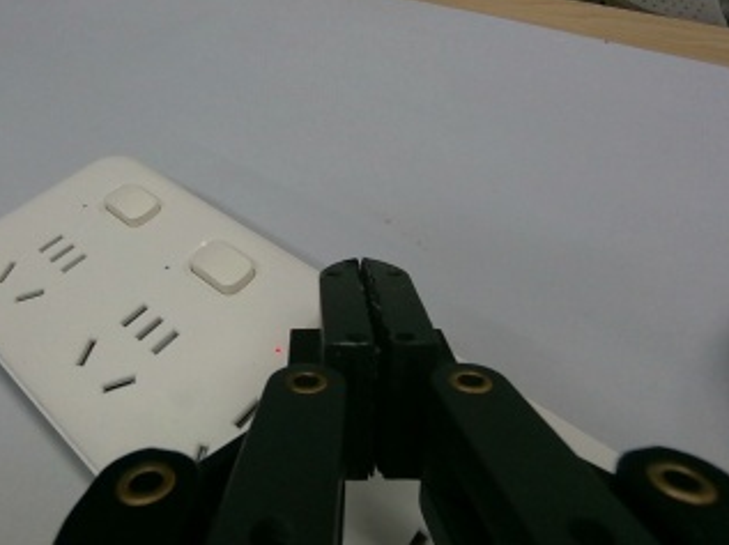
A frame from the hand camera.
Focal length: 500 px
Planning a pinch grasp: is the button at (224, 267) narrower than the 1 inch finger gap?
yes
